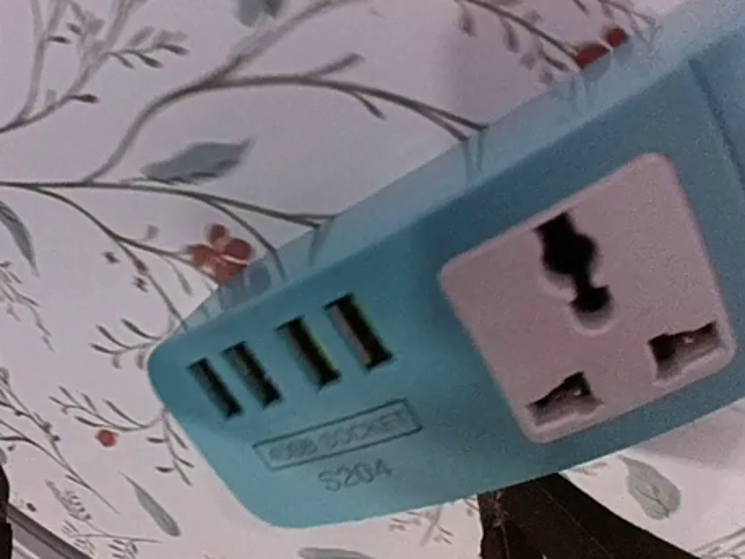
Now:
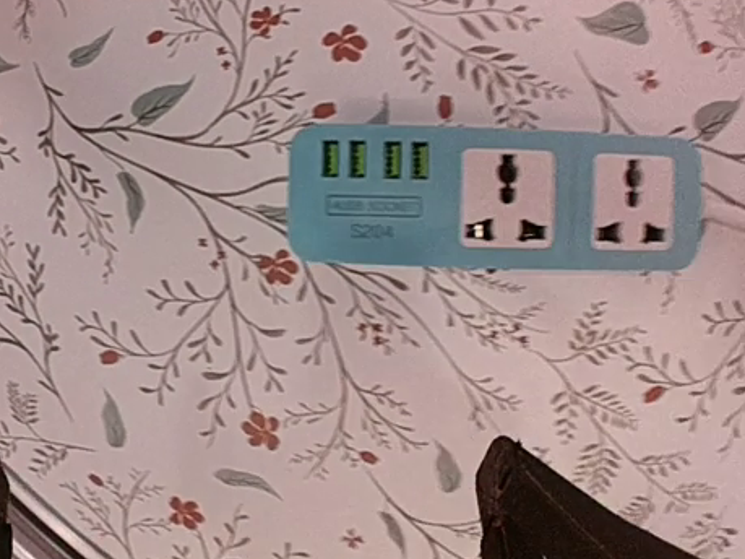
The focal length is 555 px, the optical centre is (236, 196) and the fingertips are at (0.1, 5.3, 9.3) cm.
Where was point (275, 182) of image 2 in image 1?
[151, 110]
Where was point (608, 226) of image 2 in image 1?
out of view
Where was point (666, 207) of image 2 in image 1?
out of view
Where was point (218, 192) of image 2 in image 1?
[89, 174]
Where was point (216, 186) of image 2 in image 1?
[82, 165]
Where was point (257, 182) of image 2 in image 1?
[125, 131]
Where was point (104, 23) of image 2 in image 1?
out of view
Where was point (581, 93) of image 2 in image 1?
out of view
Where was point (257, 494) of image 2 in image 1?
out of view
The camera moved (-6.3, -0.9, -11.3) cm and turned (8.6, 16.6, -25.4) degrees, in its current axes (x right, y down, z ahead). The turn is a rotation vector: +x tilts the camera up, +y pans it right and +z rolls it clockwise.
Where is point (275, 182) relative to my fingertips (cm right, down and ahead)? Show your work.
Match in image 1: (151, 110)
Lens distortion: small
Without the rotation = (151, 110) rotated by (-8.6, -16.6, 25.4) degrees = (13, 122)
Parallax in x = 13 - 275 = -262 px
Pixels from centre = 13 - 236 = -223 px
Depth = (focal length · move right - pixels from centre · move ahead) / parallax = (555 · (-6.3) - (-223) · (-11.3)) / (-262) = (-3496.5 - 2519.9) / (-262) = -6016.4 / (-262) = 23.0 cm
Right of the camera = (x - centre x) · depth / focal length = (275 - 236) · 23.0 / 555 = 1.6 cm
Down from the camera = (y - centre y) · depth / focal length = (182 - 196) · 23.0 / 555 = -0.6 cm
Offset = (right, down, depth) - fingertips = (1.6, -0.6, 23.0) - (0.1, 5.3, 9.3) = (1.5, -5.9, 13.7) cm
Between the fingers? no
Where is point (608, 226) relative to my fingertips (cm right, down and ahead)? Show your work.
Match in image 1: out of view, so can't triangulate
Depth ≈ 16.5 cm
Right of the camera ≈ 13.1 cm
Down from the camera ≈ 1.1 cm
Offset = (right, down, depth) - fingertips = (13.1, 1.1, 16.5) - (0.1, 5.3, 9.3) = (13.0, -4.2, 7.2) cm
Between the fingers? no
